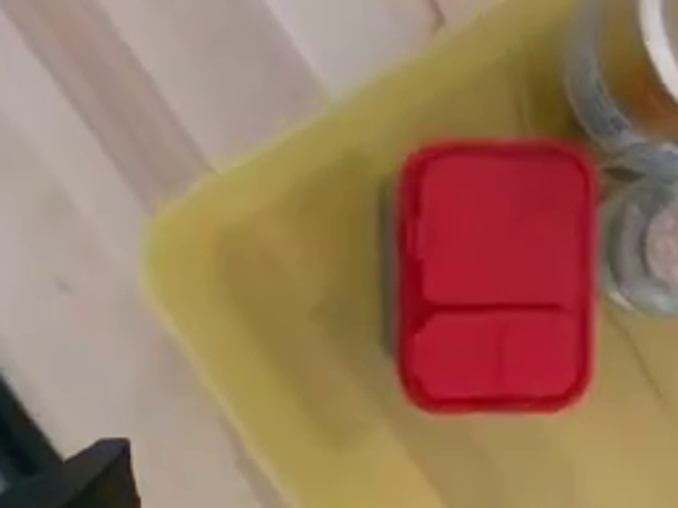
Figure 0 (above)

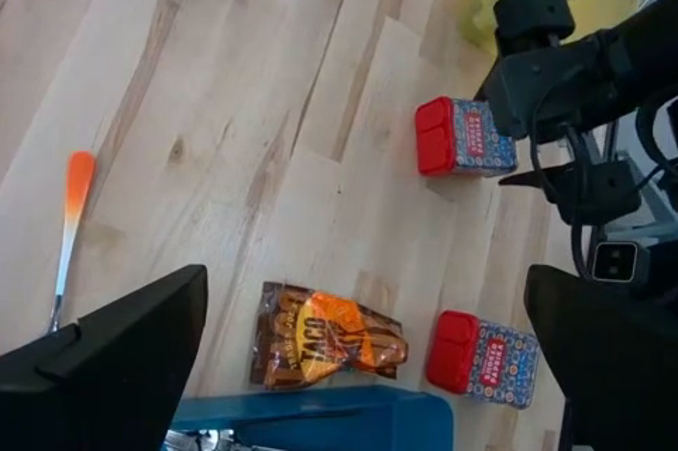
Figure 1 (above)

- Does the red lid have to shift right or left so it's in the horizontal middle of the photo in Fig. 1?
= left
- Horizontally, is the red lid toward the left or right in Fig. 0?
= right
